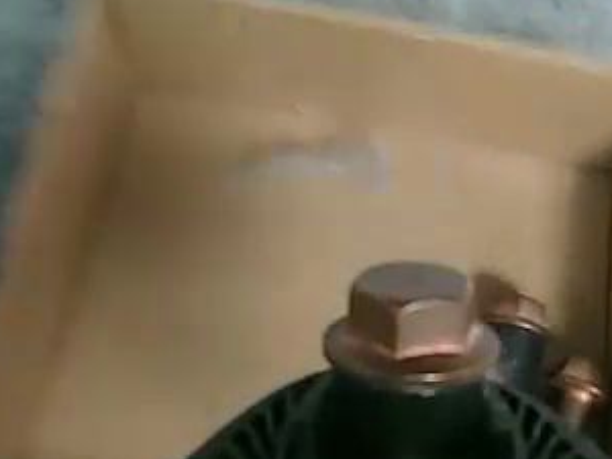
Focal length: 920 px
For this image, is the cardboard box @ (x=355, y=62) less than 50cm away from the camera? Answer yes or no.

Yes

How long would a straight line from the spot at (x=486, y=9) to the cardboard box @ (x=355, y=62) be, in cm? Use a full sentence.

distance from the spot at (x=486, y=9) to the cardboard box @ (x=355, y=62) is roughly 7.3cm

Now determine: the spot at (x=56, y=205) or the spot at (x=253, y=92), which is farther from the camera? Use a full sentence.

Between the spot at (x=56, y=205) and the spot at (x=253, y=92), the greater distance from the camera belongs to the spot at (x=253, y=92).

